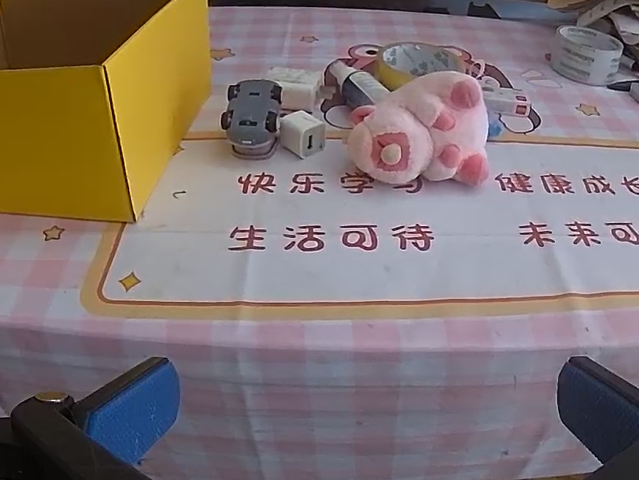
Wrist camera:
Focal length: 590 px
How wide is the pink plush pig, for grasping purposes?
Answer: 9.9 centimeters
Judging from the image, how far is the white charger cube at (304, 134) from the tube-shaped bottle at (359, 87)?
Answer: 8.7 centimeters
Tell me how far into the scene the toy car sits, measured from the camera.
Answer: 43.7 centimeters
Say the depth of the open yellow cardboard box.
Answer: 34.2 centimeters
